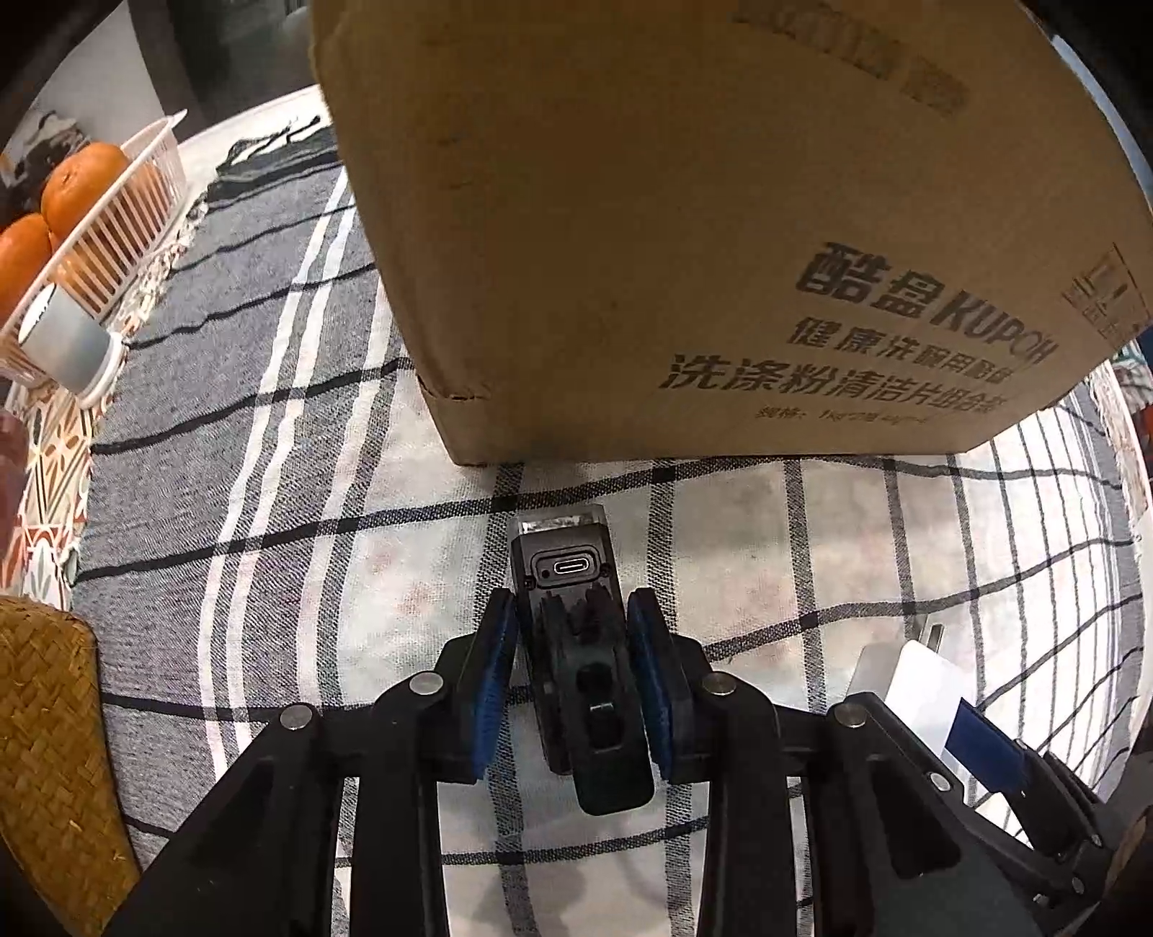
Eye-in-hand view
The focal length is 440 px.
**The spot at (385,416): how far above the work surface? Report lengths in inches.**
0.0 in.

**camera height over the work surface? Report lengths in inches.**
5.1 in.

